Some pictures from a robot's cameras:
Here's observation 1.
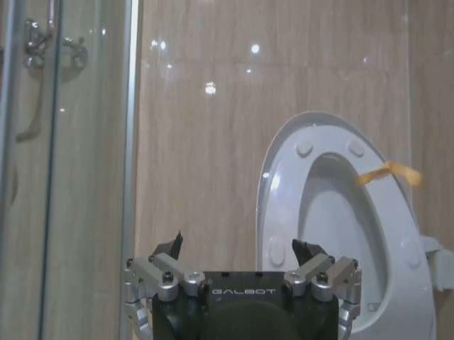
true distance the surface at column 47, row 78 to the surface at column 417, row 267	795mm.
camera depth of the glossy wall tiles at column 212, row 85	874mm.
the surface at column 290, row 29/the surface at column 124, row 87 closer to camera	The surface at column 124, row 87.
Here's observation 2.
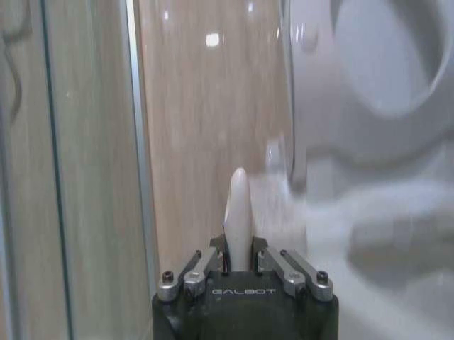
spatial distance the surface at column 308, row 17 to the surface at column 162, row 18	530mm.
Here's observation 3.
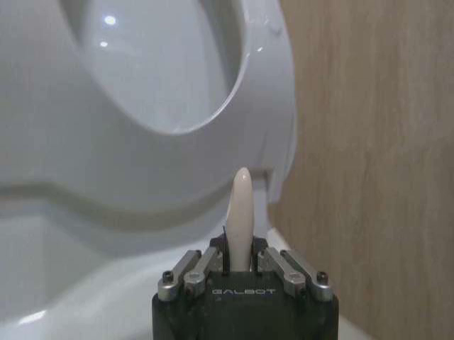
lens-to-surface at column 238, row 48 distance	318mm.
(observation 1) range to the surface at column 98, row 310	643mm.
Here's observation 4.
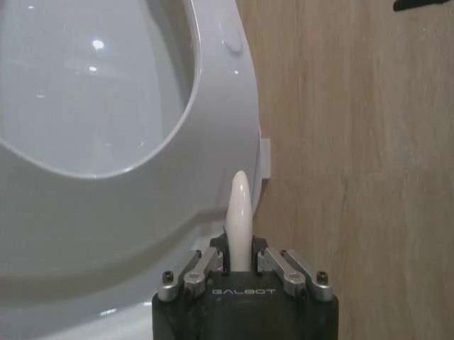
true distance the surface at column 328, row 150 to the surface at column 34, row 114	525mm.
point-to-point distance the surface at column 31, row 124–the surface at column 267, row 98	576mm.
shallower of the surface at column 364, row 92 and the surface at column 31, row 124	The surface at column 31, row 124.
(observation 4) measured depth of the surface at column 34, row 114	209mm.
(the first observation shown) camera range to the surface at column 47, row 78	442mm.
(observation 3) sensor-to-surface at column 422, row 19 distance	448mm.
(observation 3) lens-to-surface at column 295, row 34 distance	701mm.
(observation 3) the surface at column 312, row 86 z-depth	654mm.
